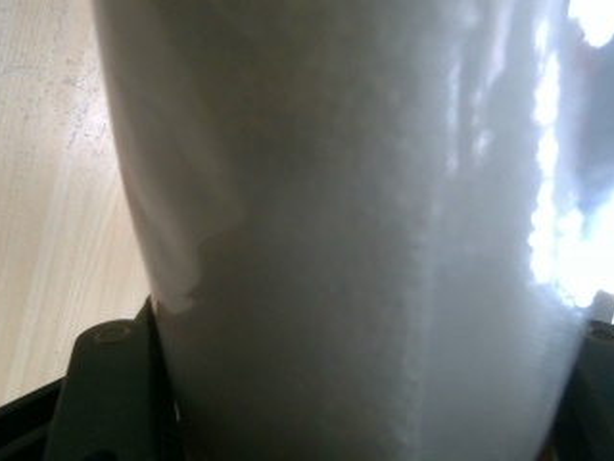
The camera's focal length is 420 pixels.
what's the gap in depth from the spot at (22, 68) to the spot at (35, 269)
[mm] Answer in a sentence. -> With the spot at (22, 68) set to zero depth, the spot at (35, 269) sits at 40 mm.
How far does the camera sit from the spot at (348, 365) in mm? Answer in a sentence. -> Looking through the camera, the spot at (348, 365) is about 58 mm away.
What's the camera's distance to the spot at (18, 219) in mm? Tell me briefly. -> The camera depth at the spot at (18, 219) is 198 mm.
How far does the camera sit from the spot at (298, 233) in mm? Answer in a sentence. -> From the viewpoint of this photo, the spot at (298, 233) is 56 mm away.
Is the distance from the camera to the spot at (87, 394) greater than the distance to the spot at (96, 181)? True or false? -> false
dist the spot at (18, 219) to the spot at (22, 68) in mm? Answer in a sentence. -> The vector from the spot at (18, 219) to the spot at (22, 68) has a length of 71 mm.
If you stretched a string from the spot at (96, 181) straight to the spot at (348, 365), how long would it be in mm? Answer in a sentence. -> Measured in 3D, the distance from the spot at (96, 181) to the spot at (348, 365) is 243 mm.
